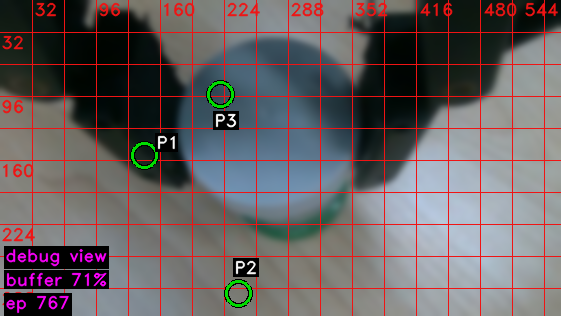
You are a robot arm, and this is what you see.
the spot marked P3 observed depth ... 8.9 cm
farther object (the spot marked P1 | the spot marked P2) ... The spot marked P2
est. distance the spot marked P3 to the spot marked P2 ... 6.7 cm
